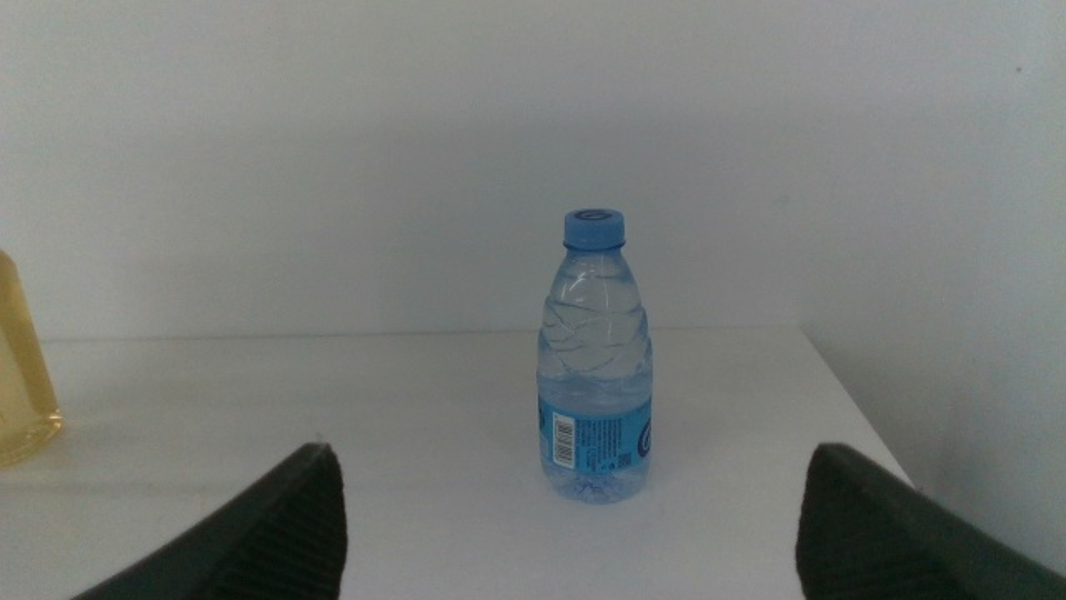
<question>Width of the bottle near (593, 344) please.
(a) 3.1 centimeters
(b) 6.1 centimeters
(c) 1.6 centimeters
(d) 12.1 centimeters</question>
<answer>b</answer>
<question>How long would the bottle near (593, 344) be if I held it up to a ruler?
(a) 7.9 centimeters
(b) 16.3 centimeters
(c) 1.9 centimeters
(d) 3.8 centimeters</question>
<answer>b</answer>
